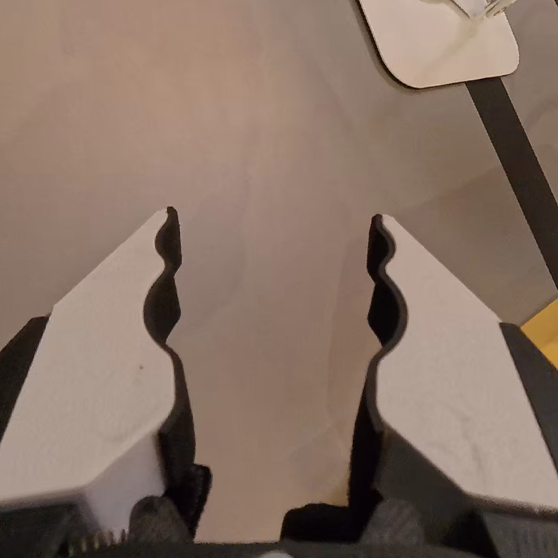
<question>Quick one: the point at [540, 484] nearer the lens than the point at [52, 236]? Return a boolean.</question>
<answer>True</answer>
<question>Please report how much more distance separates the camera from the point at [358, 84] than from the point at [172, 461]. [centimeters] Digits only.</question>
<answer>25.8</answer>
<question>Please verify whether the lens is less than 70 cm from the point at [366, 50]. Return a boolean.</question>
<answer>True</answer>
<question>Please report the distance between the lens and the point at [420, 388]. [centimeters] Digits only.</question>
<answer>7.8</answer>
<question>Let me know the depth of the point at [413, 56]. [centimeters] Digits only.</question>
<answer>35.5</answer>
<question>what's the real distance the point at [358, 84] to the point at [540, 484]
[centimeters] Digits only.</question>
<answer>31.6</answer>
